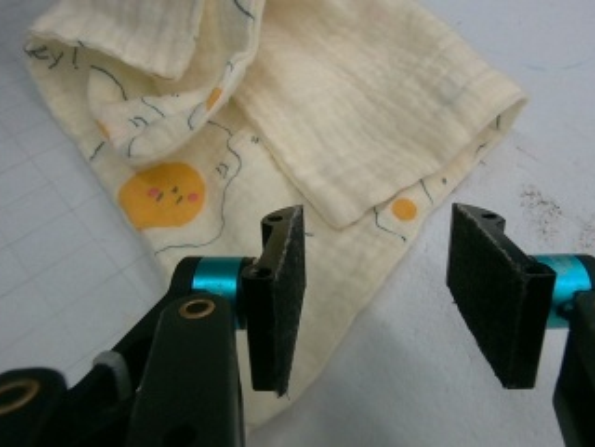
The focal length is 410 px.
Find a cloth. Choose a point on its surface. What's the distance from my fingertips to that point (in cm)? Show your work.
Where the fingertips would meet: pixel (368, 246), depth ≈ 11.2 cm
Cloth: pixel (335, 112), depth ≈ 17.5 cm
Forward = object depth − fingertip depth = 17.5 − 11.2 = 6.3 cm
Right of the fingertips ≈ -0.9 cm
Down from the fingertips ≈ -5.4 cm
Distance = √(forward² + right² + down²) = √(6.3² + (-0.9)² + (-5.4)²) = 8.3 cm
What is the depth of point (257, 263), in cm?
7.8
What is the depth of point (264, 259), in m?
0.078
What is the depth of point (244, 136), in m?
0.172
